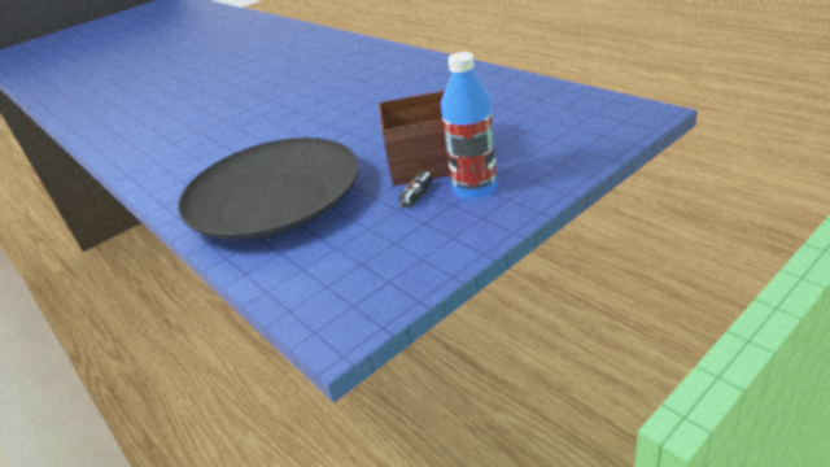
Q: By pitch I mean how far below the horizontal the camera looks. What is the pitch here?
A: 35 degrees
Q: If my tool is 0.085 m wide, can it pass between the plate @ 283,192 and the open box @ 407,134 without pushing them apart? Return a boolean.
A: False
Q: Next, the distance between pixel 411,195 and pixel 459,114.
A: 0.131 m
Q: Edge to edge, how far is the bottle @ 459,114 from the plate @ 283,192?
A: 0.132 m
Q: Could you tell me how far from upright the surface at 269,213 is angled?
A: 90 degrees
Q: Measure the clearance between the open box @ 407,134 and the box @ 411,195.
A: 0.006 m
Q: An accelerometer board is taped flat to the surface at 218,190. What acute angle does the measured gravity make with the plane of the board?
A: 66 degrees
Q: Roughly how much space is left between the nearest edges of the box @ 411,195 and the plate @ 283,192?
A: 0.068 m
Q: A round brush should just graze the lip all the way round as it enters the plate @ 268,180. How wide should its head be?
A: 0.256 m
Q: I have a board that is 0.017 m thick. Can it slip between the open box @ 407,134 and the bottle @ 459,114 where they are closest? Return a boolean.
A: False
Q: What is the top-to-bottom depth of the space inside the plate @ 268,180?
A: 0.034 m
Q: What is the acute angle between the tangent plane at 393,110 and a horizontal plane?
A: 90 degrees
